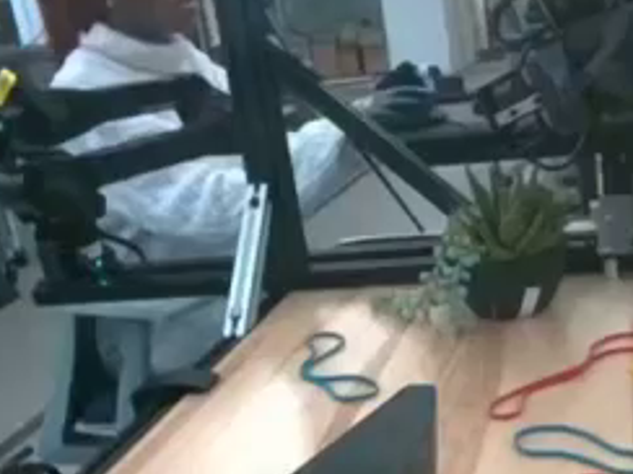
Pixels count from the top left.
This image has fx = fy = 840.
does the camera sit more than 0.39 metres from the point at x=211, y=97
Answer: Yes
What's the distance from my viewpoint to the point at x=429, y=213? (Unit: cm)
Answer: It's about 93.2 centimetres away.
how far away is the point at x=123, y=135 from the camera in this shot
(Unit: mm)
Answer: It's 929 millimetres away.
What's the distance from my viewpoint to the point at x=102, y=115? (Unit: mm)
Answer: 898 millimetres, roughly.
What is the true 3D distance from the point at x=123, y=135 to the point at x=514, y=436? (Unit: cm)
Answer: Just about 58.8 centimetres.
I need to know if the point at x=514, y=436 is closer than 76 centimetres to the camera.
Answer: Yes
